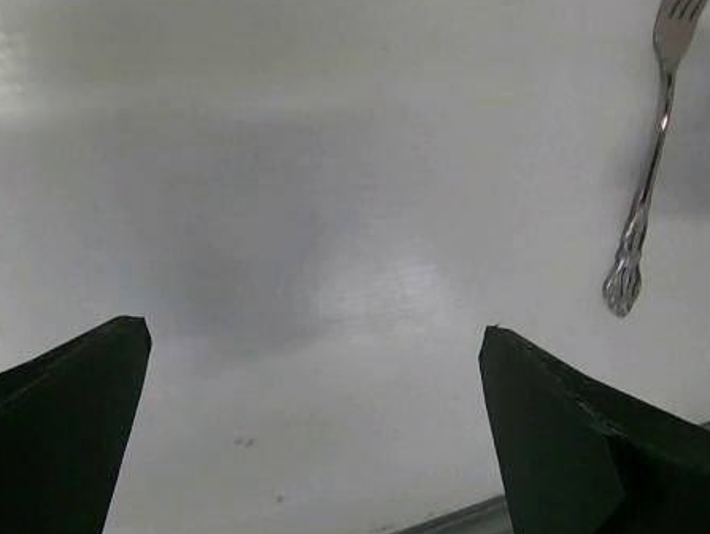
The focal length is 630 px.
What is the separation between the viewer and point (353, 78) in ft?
0.84

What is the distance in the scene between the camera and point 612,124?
0.32 meters

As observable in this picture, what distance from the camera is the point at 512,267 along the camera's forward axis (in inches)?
12.67

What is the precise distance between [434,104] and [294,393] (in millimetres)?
145

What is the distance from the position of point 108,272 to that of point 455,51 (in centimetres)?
17.2

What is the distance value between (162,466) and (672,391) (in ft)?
1.06

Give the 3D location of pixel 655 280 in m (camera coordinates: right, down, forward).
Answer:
(0.176, 0.008, 0.370)

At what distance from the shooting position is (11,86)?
0.21m

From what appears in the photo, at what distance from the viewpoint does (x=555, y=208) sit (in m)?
0.32

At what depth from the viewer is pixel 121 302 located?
0.24 m

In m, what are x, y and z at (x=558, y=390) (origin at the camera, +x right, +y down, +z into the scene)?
(0.032, 0.020, 0.101)

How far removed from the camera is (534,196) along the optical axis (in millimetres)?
314

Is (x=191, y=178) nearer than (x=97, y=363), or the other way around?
(x=97, y=363)

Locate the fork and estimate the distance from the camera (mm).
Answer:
(659, 142), 335 mm

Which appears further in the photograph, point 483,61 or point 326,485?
point 326,485

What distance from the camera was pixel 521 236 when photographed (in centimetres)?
31.8

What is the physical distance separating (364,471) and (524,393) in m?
0.22
